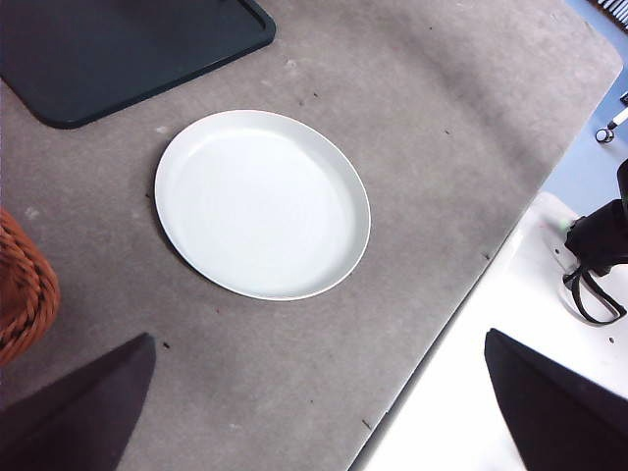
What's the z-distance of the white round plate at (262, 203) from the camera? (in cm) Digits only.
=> 39.4
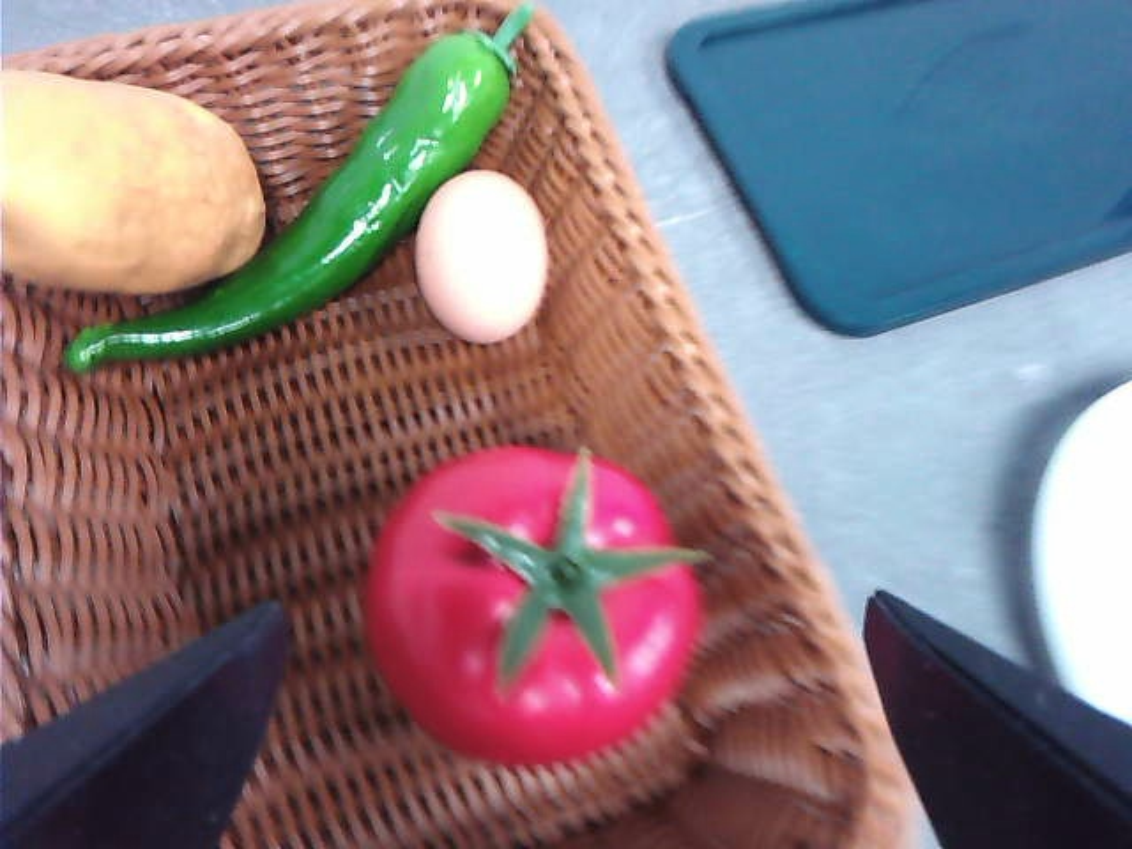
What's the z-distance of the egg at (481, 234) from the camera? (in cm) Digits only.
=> 25.1
